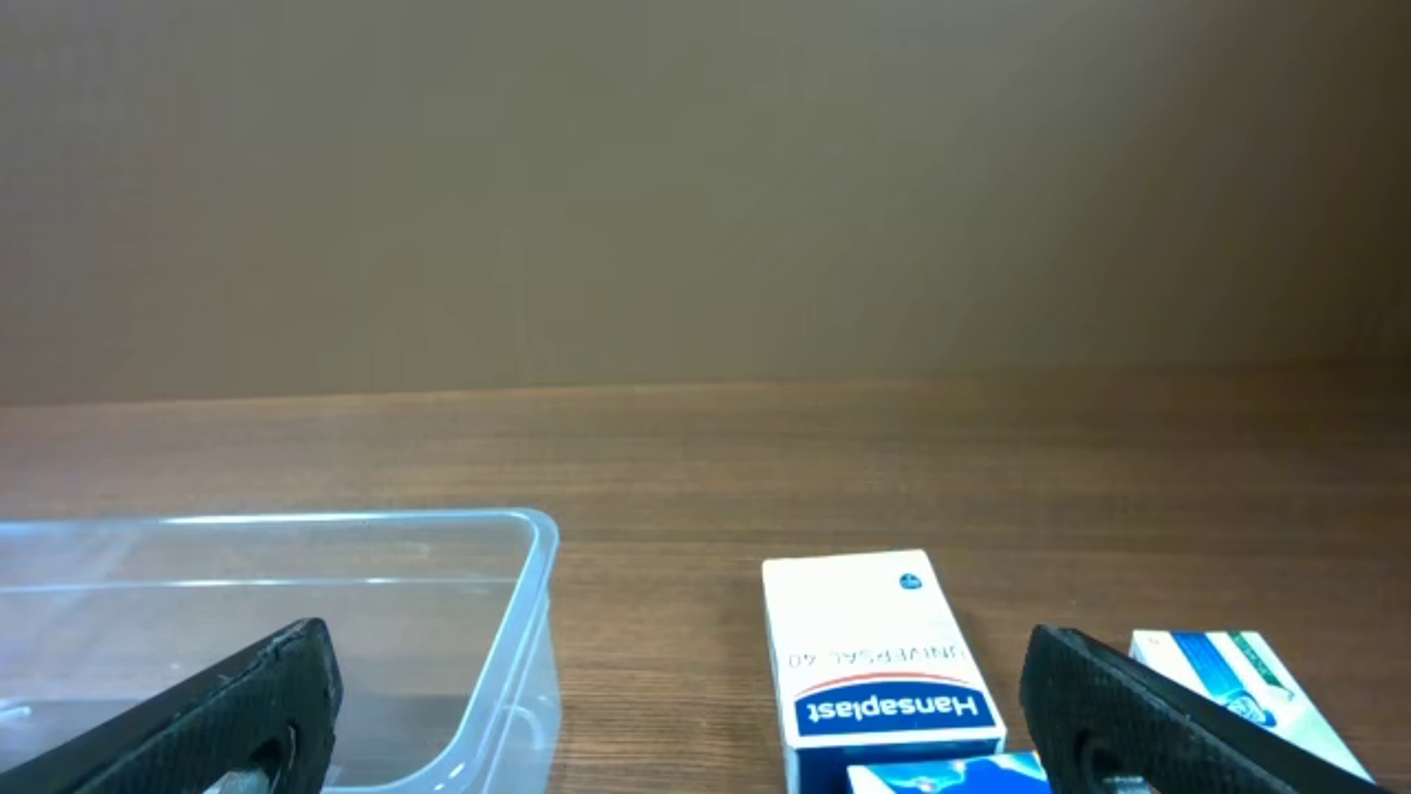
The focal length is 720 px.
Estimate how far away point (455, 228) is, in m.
0.588
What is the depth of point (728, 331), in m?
0.618
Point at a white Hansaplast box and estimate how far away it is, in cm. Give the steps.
Pixel: (878, 684)
Endpoints: (774, 680), (971, 656)
Apparent size = √((971 - 774)² + (680 - 656)²) = 198 px
True size ≈ 8.0 cm
Depth = focal length · true size / apparent size = 720 · 8.0 / 198 = 29.1 cm
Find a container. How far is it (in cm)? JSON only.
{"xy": [144, 596], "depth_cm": 31.9}
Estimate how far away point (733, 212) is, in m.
0.572
